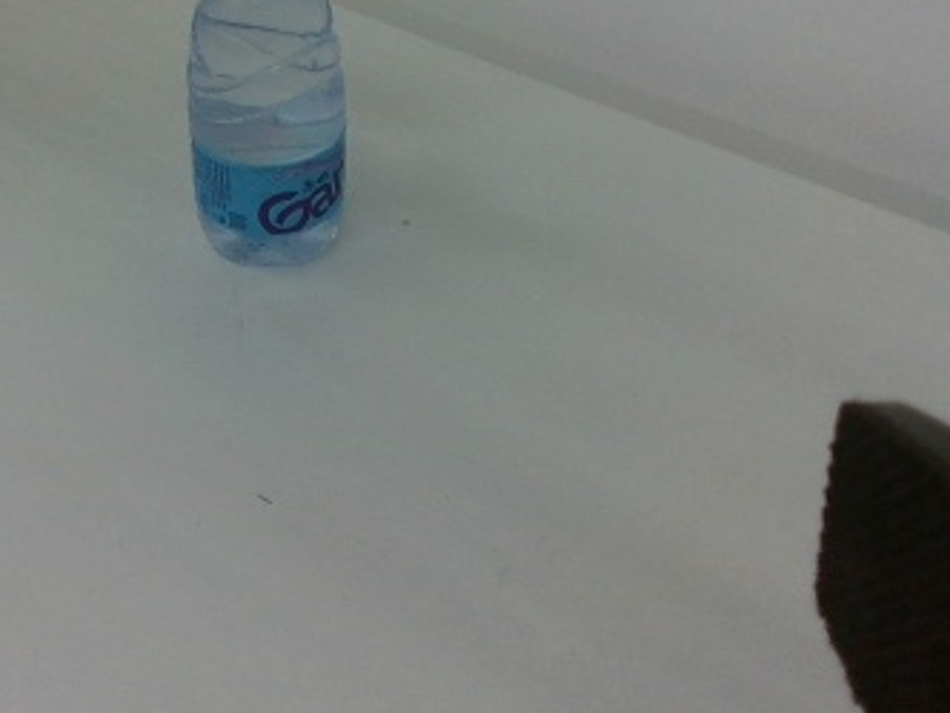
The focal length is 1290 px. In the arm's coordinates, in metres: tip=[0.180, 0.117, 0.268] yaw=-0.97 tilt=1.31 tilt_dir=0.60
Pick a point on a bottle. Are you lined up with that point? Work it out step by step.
Bottle: pixel (267, 90)
Going straight down, the gripper lands: below the picture
Offset right in the picture ≈ -0.022 m
Offset up in the picture ≈ 0.366 m
Picture right, in the arm's axes = (cos(yaw), sin(yaw)) = (cos(-0.97), sin(-0.97)) = (0.565, -0.825)
Picture up, in the arm's axes = (-sin(yaw), cos(yaw)) = (0.825, 0.565)
Move = offset right × picture right + offset up × picture up = -0.022 × (0.565, -0.825) + 0.366 × (0.825, 0.565) = (0.290, 0.225) m
Target = tip + move = (0.180, 0.117) + (0.290, 0.225) = (0.470, 0.342) m
Distance to move = √(0.290² + 0.225²) = 0.367 m
Lined up (within 0.02 m)? 0.367 ≥ 0.02, so no
